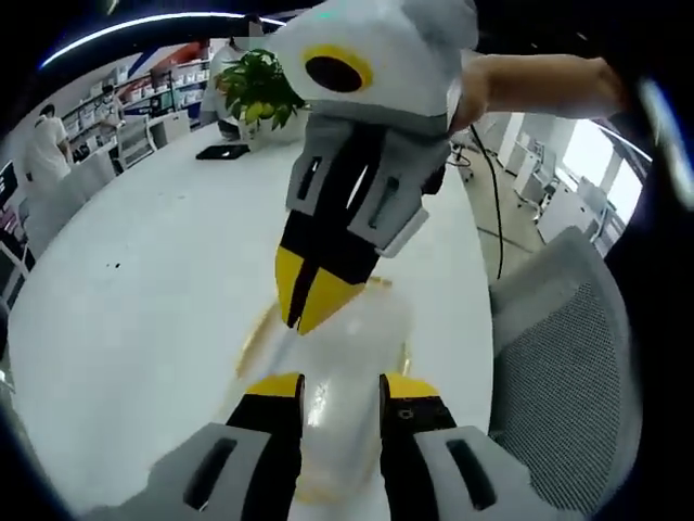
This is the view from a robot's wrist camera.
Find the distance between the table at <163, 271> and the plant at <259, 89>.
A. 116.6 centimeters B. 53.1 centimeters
B
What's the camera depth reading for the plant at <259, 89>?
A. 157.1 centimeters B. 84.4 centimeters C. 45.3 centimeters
C
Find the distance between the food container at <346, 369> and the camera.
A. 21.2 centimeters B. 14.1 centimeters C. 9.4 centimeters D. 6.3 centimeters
A
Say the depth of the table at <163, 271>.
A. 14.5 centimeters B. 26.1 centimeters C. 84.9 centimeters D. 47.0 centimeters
B
